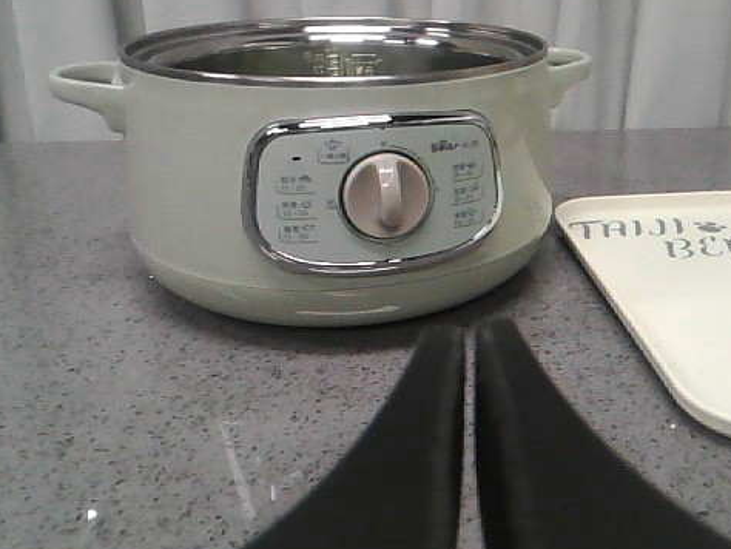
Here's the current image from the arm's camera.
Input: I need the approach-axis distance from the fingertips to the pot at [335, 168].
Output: Around 214 millimeters
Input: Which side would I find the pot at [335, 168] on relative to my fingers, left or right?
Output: Left
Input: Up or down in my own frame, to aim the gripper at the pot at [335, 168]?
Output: Down
